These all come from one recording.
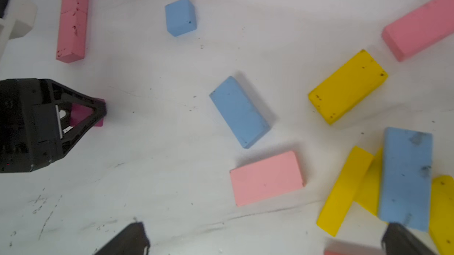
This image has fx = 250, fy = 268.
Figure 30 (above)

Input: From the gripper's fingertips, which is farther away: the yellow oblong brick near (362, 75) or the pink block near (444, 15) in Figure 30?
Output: The pink block.
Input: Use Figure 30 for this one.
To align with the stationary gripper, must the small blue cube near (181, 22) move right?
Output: Yes.
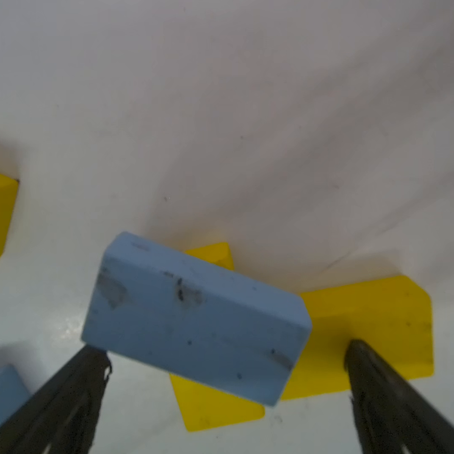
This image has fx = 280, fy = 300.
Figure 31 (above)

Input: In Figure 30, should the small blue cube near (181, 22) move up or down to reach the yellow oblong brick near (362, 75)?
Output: Down.
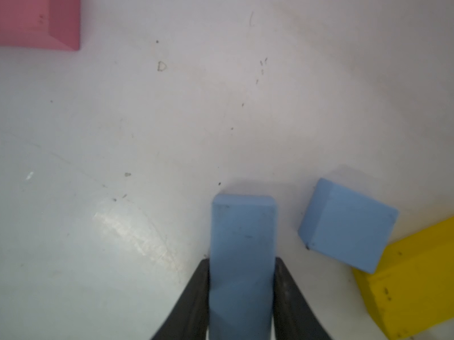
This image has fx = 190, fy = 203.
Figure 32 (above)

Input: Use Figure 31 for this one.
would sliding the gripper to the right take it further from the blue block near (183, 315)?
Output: Yes.
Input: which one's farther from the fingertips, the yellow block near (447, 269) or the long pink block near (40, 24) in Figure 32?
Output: The long pink block.
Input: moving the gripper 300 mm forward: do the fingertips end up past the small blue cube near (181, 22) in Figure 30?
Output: Yes.
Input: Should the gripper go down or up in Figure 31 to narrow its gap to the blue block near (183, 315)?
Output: Up.
